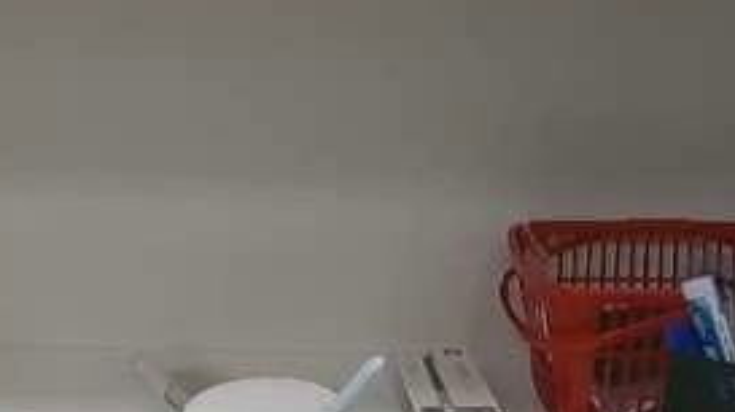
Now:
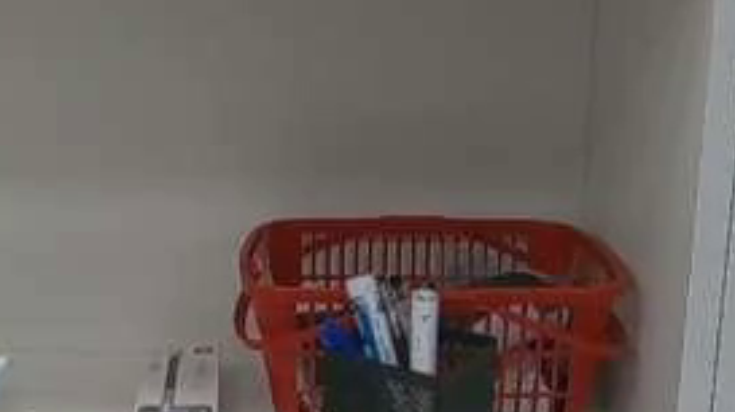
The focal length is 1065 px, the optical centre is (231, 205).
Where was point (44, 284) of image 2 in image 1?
[278, 285]
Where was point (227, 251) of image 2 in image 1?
[467, 253]
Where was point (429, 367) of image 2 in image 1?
out of view
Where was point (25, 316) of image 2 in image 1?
[257, 317]
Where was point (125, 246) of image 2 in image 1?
[362, 247]
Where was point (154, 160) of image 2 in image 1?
[398, 161]
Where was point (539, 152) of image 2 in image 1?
out of view
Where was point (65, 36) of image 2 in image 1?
[314, 36]
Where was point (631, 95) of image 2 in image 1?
out of view
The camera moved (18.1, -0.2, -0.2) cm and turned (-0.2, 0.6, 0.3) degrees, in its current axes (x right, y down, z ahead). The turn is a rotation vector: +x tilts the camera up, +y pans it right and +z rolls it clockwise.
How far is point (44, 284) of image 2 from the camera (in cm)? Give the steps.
In image 1: (278, 285)
Lens distortion: small
Corrected for the turn = (278, 285) rotated by (0.2, -0.6, -0.3) degrees = (267, 281)
Shift in x = 267 - 44 = 223 px
Pixels from centre = 267 - 231 = 36 px
Depth = (focal length * move right - pixels from centre * move ahead) / shift = (1065 * 18.1 - 36 * (-0.2)) / 223 = (19276.5 - (-7.2)) / 223 = 19283.7 / 223 = 86.5 cm
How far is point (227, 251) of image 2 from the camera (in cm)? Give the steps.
In image 1: (467, 253)
Lens distortion: small
Corrected for the turn = (467, 253) rotated by (0.2, -0.6, -0.3) degrees = (456, 248)
Shift in x = 456 - 227 = 229 px
Pixels from centre = 456 - 231 = 225 px
Depth = (focal length * move right - pixels from centre * move ahead) / shift = (1065 * 18.1 - 225 * (-0.2)) / 229 = (19276.5 - (-45)) / 229 = 19321.5 / 229 = 84.4 cm
